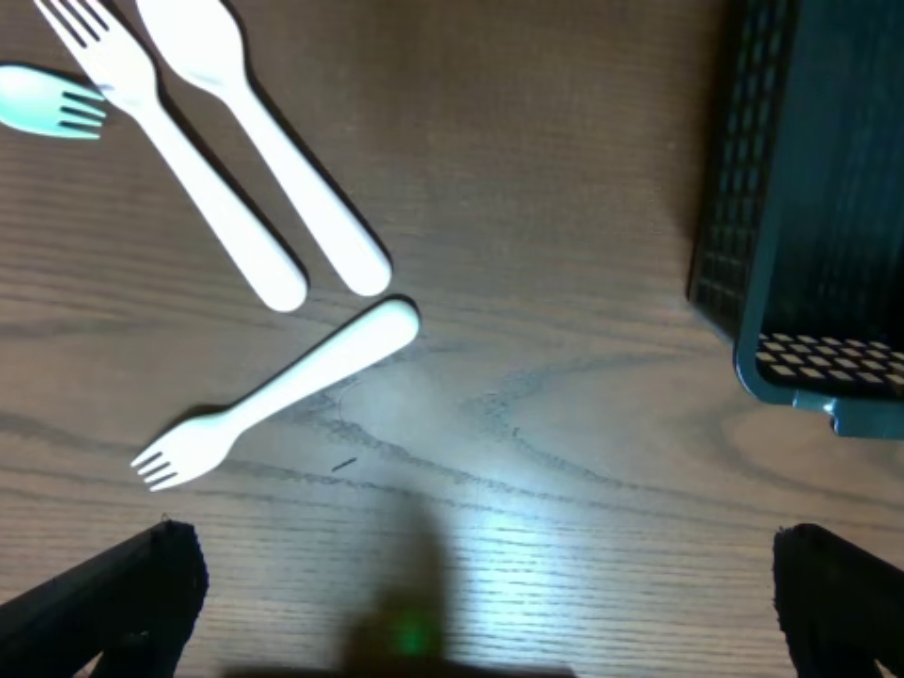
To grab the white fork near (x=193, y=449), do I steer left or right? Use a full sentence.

Horizontally, the white fork near (x=193, y=449) is offset from the gripper to the left.

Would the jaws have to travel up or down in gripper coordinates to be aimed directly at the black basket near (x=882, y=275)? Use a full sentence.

For pointing at the black basket near (x=882, y=275), the required vertical shift in the tool frame is down.

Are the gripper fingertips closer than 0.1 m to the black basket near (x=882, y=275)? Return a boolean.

False

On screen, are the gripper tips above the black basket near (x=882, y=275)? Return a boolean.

False.

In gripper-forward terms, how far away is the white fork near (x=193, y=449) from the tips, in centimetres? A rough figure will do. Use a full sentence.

For the fingertips to be even with the white fork near (x=193, y=449), the arm must advance 17 cm.

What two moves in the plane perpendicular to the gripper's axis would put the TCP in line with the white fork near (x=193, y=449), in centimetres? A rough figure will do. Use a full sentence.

To center the white fork near (x=193, y=449) on the tool axis, the gripper moves 14 cm left and 11 cm down.

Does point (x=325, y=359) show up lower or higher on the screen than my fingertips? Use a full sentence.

In the picture, point (x=325, y=359) appears higher than the fingertips.

